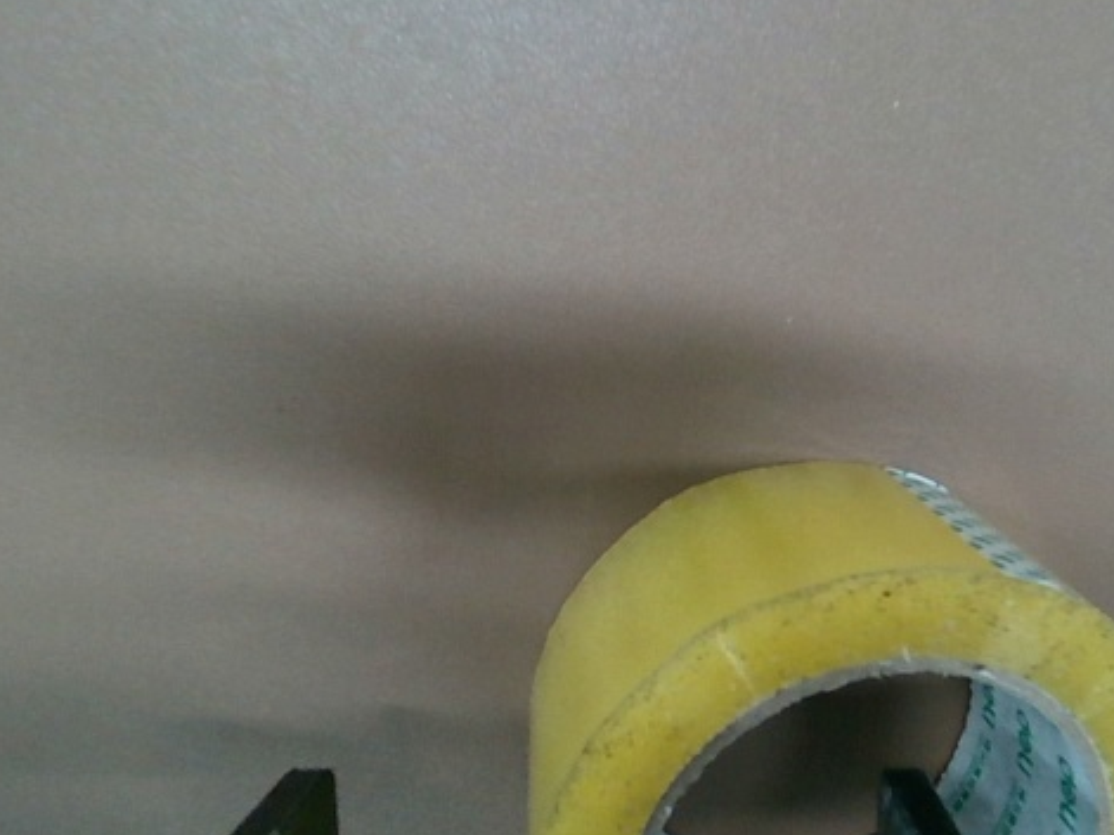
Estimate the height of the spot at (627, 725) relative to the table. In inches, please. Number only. 1.9
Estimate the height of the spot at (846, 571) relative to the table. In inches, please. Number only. 1.8
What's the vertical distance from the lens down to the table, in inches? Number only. 6.1
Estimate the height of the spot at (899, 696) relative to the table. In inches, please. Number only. 0.0
